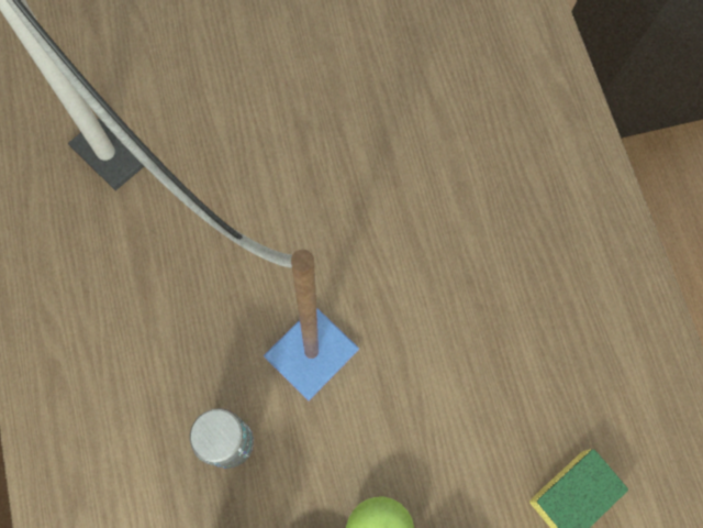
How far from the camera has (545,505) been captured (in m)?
0.901

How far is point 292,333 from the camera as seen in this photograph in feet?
3.208

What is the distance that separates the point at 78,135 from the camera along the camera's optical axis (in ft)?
3.439

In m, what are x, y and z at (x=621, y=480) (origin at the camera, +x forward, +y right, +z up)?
(0.913, 0.325, -0.261)

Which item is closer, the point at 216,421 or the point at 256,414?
the point at 216,421

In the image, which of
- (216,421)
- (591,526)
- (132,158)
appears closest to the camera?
(216,421)

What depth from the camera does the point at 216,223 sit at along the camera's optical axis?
2.543ft

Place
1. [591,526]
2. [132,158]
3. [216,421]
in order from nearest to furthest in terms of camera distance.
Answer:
[216,421] < [591,526] < [132,158]

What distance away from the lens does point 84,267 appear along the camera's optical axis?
101.0 centimetres

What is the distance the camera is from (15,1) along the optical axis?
703mm

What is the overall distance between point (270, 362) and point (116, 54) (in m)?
0.498

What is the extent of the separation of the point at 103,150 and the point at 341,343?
0.398m

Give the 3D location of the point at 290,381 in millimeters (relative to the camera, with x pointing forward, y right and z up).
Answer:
(961, -76, -146)

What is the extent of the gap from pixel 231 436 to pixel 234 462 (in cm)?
6.1

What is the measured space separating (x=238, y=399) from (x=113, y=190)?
12.99 inches

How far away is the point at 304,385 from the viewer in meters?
0.959

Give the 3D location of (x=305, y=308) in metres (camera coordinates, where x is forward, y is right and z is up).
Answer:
(0.716, -0.042, -0.041)

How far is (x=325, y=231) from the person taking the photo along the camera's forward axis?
103.5 cm

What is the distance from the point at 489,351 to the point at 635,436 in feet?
0.702

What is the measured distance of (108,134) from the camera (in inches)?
41.34

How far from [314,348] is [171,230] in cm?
27.0

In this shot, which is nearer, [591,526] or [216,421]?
[216,421]
